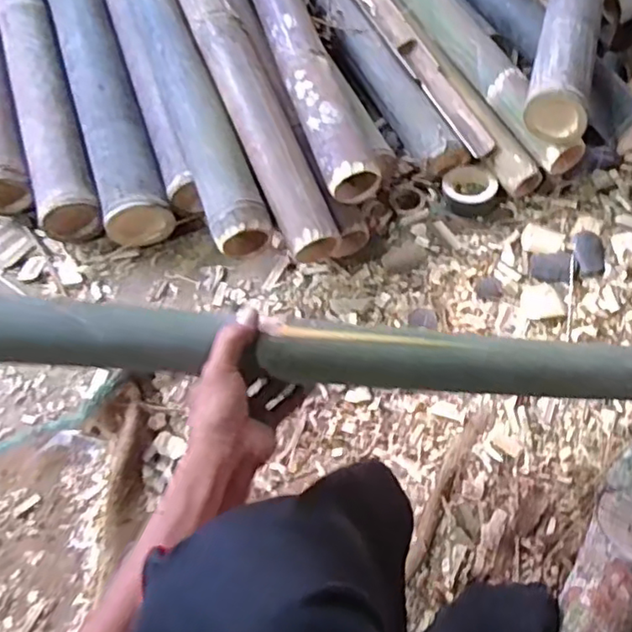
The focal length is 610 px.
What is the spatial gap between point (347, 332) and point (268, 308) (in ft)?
0.773

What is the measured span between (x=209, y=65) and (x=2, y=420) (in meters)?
0.494

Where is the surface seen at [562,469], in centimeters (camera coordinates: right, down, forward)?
(28.6, 17.8, 67.5)

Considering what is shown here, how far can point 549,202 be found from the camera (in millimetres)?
815

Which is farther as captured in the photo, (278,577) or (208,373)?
(208,373)

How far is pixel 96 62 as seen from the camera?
0.968 meters

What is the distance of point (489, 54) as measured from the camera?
2.695ft

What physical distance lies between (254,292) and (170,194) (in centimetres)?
16.4

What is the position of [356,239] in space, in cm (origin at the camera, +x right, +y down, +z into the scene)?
(5.9, -10.3, 82.5)

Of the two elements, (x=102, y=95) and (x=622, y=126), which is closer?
(x=622, y=126)

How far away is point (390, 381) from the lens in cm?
61.4

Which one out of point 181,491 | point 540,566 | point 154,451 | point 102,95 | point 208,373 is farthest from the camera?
point 102,95

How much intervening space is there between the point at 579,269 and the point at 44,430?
0.670 metres

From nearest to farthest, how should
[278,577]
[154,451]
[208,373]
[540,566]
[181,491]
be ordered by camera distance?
[278,577]
[181,491]
[208,373]
[540,566]
[154,451]

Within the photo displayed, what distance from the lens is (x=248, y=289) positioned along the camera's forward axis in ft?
2.759

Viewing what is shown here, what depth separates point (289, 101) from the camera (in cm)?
82.4

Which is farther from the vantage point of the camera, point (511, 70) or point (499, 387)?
point (511, 70)

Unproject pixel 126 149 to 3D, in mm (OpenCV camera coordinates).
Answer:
(-236, -221, 871)

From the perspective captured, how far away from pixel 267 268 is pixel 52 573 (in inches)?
15.73

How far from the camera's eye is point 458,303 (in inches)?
30.66

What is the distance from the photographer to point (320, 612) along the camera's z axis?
0.255 meters

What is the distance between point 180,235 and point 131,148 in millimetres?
130

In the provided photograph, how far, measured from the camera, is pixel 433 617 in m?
0.642
